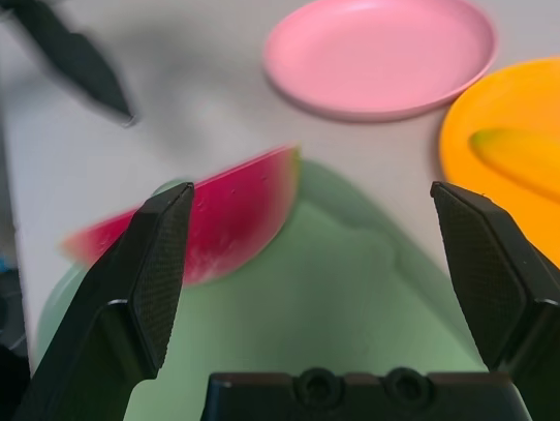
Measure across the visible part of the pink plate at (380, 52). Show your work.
Real span: about 18.8 cm
Opposite edges: (264, 66), (496, 40)
Apparent span = sqrt((496 - 264)^2 + (66 - 40)^2) = 233 px
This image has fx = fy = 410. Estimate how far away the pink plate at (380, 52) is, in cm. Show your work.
Depth = focal length * real span / apparent span = 410 * 18.8 / 233 = 33.1 cm
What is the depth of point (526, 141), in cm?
23.7
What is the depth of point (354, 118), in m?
0.31
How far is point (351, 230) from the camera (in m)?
0.25
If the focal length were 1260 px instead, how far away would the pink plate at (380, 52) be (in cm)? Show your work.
Depth = focal length * real span / apparent span = 1260 * 18.8 / 233 = 101.7 cm
